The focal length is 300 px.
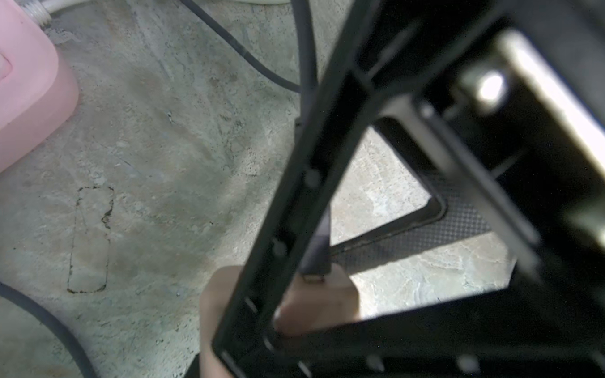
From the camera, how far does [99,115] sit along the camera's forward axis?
17.2 centimetres

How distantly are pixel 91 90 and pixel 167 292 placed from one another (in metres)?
0.123

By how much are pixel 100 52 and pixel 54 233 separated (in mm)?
106

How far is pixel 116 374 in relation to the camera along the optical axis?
147 mm

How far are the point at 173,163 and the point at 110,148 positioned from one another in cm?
3.6

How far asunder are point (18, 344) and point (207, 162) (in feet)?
0.420

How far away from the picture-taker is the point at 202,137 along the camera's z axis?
0.187 meters

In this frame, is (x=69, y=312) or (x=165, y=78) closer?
(x=69, y=312)

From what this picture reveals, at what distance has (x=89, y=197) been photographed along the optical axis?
16.1 centimetres

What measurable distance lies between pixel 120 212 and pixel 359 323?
154mm

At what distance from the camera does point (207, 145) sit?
0.614ft

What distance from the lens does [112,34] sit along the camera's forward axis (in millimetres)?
185

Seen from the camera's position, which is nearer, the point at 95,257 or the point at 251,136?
the point at 95,257

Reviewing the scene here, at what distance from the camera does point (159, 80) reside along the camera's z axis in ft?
0.615

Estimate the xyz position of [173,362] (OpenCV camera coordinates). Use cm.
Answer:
(-6.9, 8.7, 15.6)

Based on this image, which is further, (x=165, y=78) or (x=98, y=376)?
(x=165, y=78)

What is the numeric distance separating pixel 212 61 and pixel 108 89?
67mm

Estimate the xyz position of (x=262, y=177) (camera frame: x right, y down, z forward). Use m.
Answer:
(-0.026, -0.007, 0.193)

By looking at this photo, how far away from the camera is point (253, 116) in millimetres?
201

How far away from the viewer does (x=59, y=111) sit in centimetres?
15.5

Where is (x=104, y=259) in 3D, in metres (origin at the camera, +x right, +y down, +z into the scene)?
(-0.109, 0.036, 0.157)
